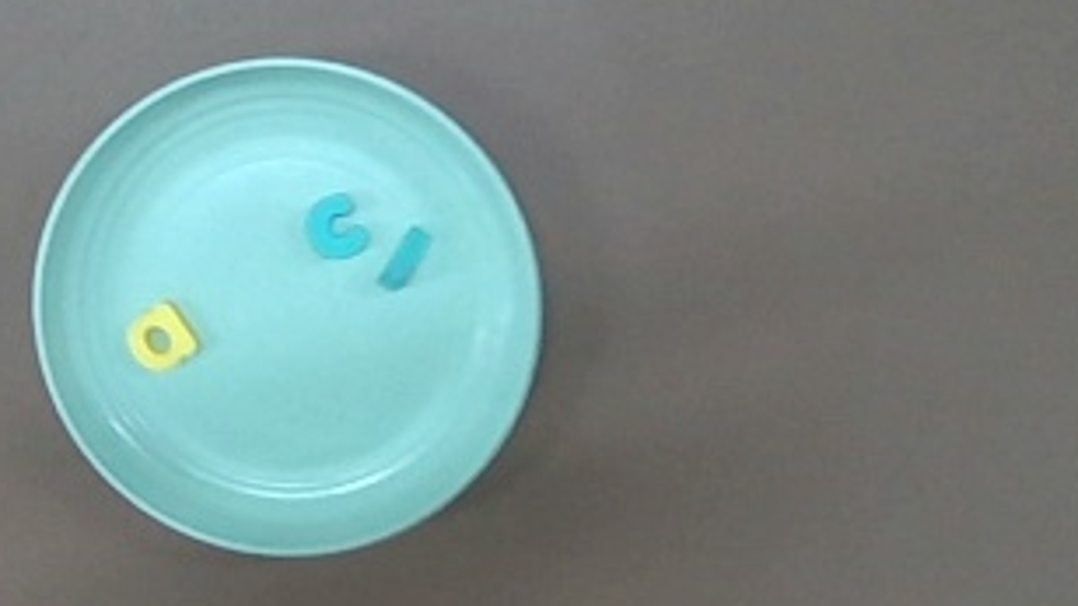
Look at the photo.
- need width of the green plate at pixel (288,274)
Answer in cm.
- 19.8 cm.
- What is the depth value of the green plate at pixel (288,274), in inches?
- 21.6 in.
